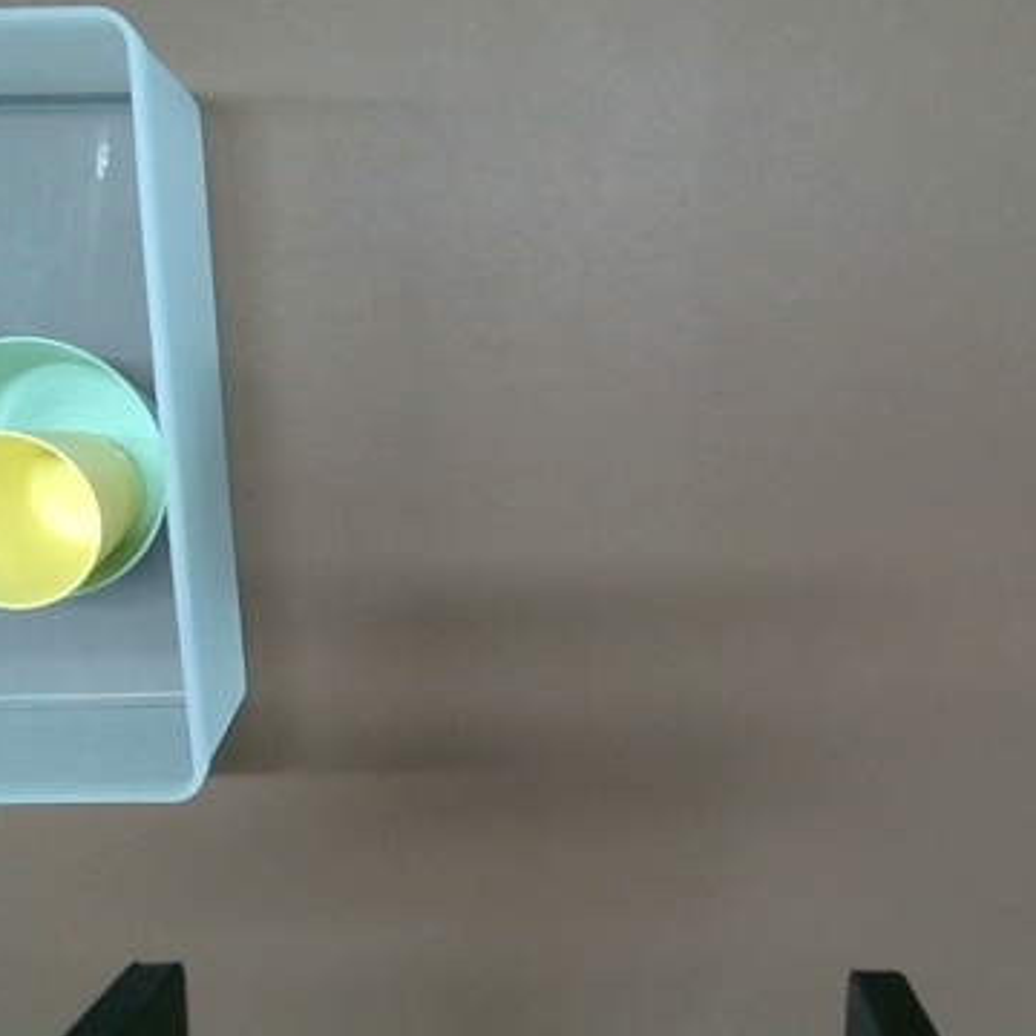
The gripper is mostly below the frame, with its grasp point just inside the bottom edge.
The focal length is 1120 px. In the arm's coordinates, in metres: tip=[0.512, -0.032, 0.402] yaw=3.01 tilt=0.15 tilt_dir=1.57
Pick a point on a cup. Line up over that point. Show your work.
Cup: pixel (18, 510)
Going straight down, the gripper lands at: (555, 497)
Error right in the image ~ -0.247 m
Error up in the image ~ 0.010 m
Image right, in the arm's axes = (cos(yaw), sin(yaw)) = (cos(3.01), sin(3.01)) = (-0.991, 0.131)
Image up, in the arm's axes = (-sin(yaw), cos(yaw)) = (-0.131, -0.991)
Move = error right * image right + error up * image up = -0.247 * (-0.991, 0.131) + 0.010 * (-0.131, -0.991) = (0.243, -0.042) m
New position = tip + move = (0.512, -0.032) + (0.243, -0.042) = (0.755, -0.074) m
Length of the move = sqrt(0.243**2 + (-0.042)**2) = 0.247 m
Lined up to begin with (within 0.02 m)? 0.247 >= 0.02, so no
